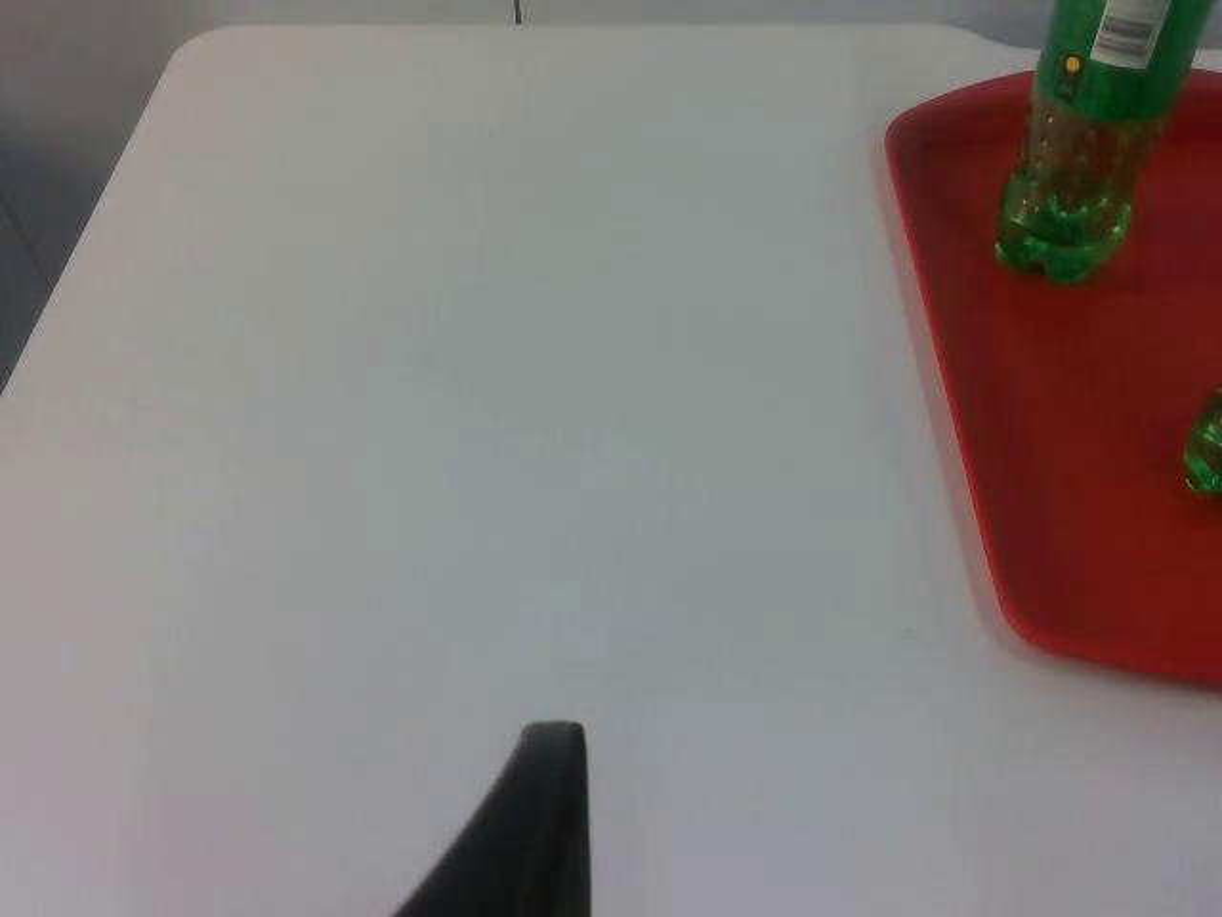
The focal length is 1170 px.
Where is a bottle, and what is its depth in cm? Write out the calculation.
Position in the image: (1114, 67)
Edges: (1032, 110), (1154, 146)
Span in the image = √((1154 − 1032)² + (146 − 110)²) = 127 px
Physical span ≈ 5.5 cm
Depth = focal length × physical span / span in the image = 1170 × 5.5 / 127 = 50.7 cm
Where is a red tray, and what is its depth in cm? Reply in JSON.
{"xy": [1079, 386], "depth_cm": 52.7}
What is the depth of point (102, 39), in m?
0.76
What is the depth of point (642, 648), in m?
0.45
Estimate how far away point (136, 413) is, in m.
0.53
